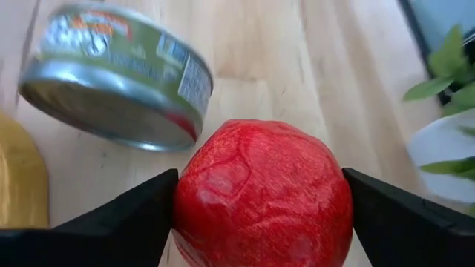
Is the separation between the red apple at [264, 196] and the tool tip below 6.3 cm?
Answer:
Yes
